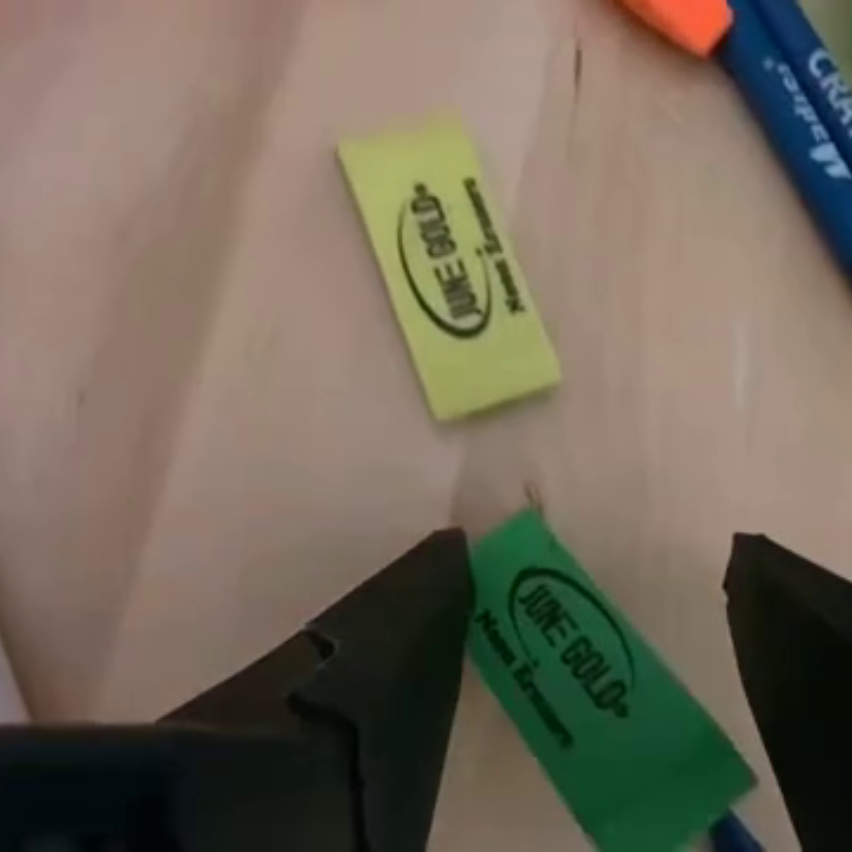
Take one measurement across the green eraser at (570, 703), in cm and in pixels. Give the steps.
Actual span ~ 2.3 cm
Edges: (523, 739), (650, 644)
Span in the image = sqrt((650 - 523)**2 + (739 - 644)**2) = 159 px
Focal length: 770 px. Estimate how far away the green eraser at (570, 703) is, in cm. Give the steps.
Distance = focal length * actual span / span in the image = 770 * 2.3 / 159 = 11.1 cm
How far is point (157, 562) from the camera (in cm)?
10.9
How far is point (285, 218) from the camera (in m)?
0.12
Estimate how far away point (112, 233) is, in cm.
11.3
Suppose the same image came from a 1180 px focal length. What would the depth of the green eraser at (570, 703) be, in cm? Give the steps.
Distance = focal length * actual span / span in the image = 1180 * 2.3 / 159 = 17.1 cm
